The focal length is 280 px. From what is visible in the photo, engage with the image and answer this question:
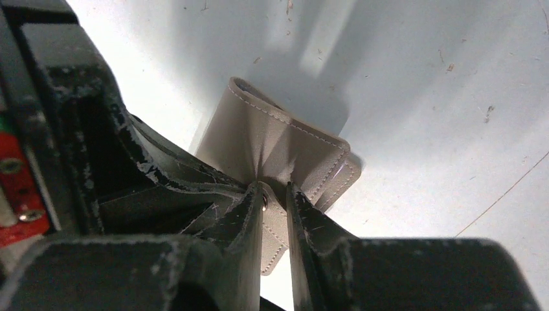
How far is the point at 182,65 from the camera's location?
0.141 metres

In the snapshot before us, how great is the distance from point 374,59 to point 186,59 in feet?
0.294

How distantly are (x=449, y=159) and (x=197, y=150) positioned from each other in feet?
0.423

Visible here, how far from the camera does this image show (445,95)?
11.4cm

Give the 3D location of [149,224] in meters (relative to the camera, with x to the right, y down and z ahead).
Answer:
(-0.044, 0.024, 0.097)

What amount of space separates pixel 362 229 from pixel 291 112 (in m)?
0.075

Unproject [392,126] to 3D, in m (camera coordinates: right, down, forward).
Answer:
(0.052, -0.014, 0.125)

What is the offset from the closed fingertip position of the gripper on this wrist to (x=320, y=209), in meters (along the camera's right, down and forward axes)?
(0.024, 0.012, 0.004)

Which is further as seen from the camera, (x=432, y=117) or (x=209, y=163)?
(x=209, y=163)

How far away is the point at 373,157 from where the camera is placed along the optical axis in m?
0.134

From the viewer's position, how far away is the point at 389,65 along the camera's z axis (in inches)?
4.53

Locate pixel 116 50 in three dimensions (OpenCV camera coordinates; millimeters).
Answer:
(-86, -57, 148)

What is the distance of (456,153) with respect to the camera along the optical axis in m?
0.122

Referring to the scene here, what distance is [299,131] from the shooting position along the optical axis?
12.6cm

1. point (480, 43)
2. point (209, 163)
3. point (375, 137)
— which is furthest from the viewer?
point (209, 163)

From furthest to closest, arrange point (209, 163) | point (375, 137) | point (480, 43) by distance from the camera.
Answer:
point (209, 163)
point (375, 137)
point (480, 43)

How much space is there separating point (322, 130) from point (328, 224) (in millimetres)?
52

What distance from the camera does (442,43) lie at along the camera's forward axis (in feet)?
0.349

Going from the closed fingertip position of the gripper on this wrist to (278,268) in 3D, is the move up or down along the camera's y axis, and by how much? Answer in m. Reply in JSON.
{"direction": "down", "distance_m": 0.057}

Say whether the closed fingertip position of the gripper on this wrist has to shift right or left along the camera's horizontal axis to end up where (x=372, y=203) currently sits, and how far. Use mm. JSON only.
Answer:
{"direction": "right", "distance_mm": 50}

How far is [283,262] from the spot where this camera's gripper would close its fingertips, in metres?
0.059

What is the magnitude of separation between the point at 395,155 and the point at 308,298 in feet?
0.299

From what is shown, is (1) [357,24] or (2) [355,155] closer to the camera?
(1) [357,24]

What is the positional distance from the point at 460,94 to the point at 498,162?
35 millimetres

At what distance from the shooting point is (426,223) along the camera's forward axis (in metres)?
0.141

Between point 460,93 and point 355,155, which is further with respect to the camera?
point 355,155

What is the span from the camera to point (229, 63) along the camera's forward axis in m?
0.134
